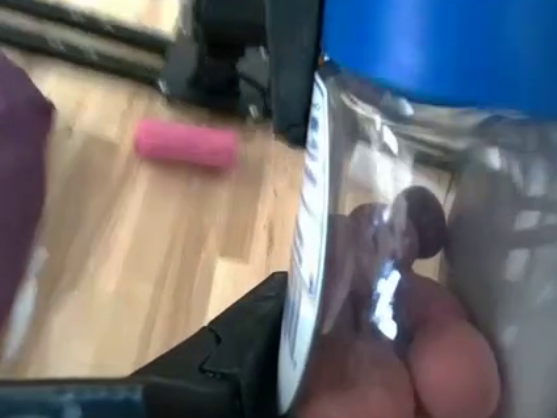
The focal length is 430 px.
The point at 235,271 has a depth from the camera of 18 in.
The distance from the camera to the point at 5,354 is 15 in.
The depth of the point at 164,216 exceeds that of the point at 46,314 by 3 in.
